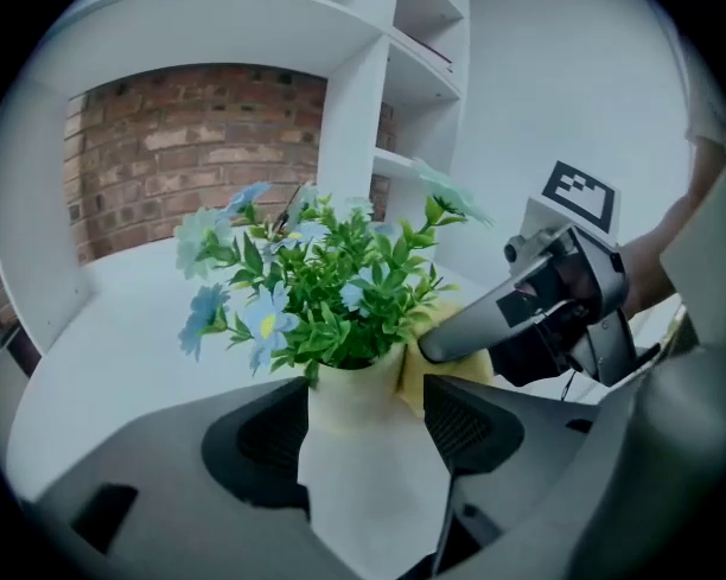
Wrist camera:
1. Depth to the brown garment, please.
I don't see a brown garment.
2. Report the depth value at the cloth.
Its depth is about 11 centimetres.
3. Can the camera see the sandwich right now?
no
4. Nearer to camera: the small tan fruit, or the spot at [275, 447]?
The camera can't see the small tan fruit from here.
